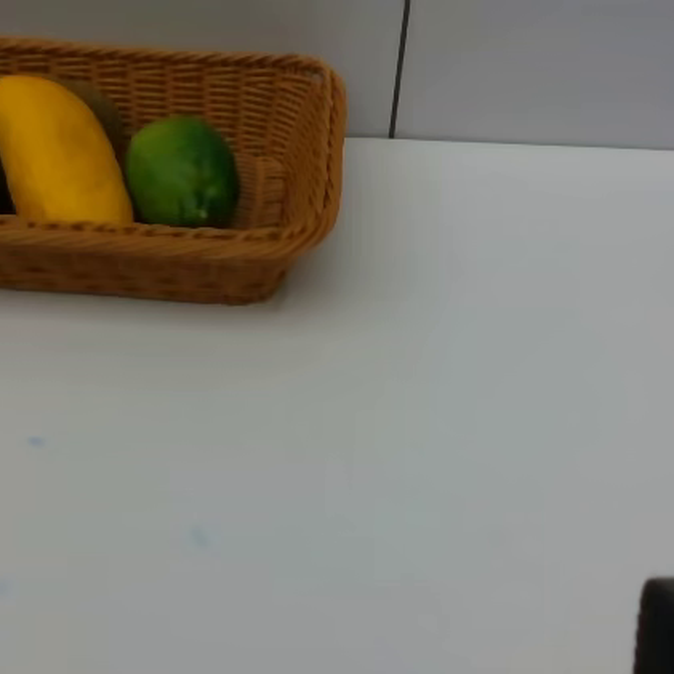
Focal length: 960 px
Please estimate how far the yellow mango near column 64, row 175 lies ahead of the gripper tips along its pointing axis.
About 422 mm, forward only.

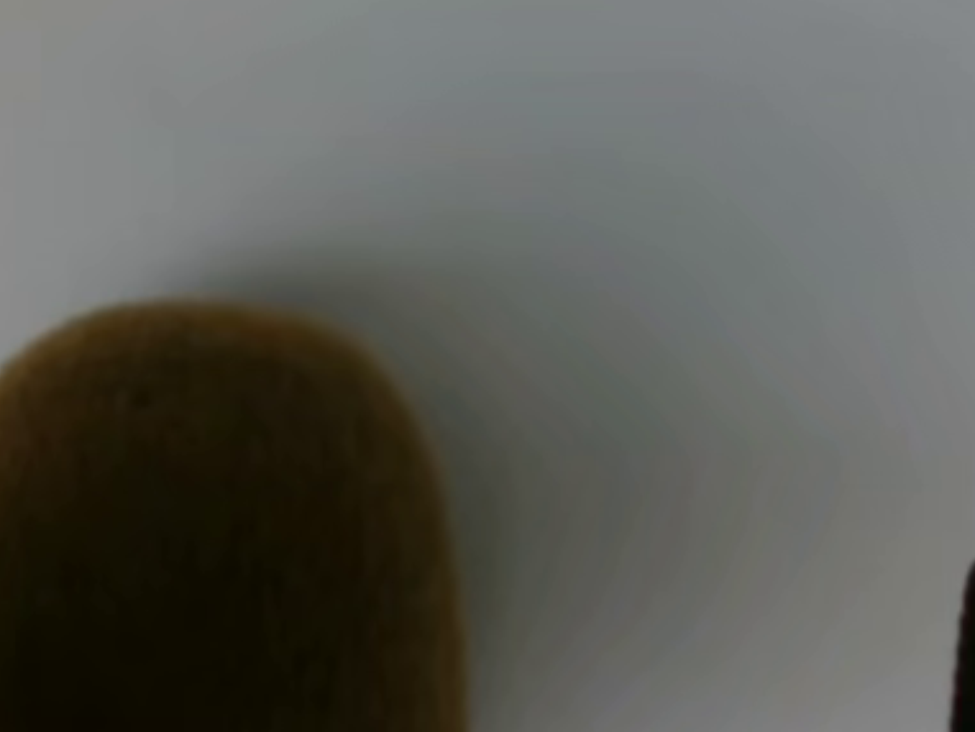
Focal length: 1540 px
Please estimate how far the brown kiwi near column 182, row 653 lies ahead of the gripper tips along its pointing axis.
About 10 mm, forward only.

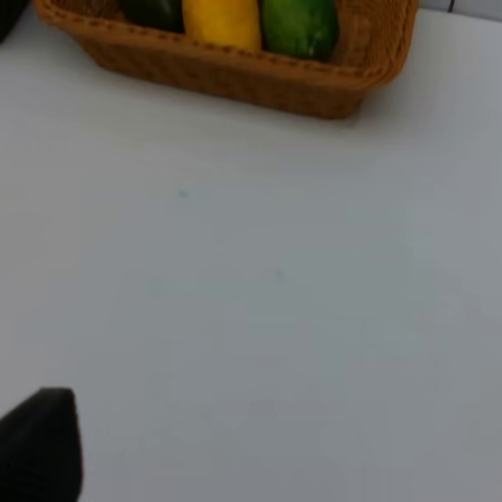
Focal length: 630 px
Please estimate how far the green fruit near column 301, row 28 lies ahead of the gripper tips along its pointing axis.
About 433 mm, forward only.

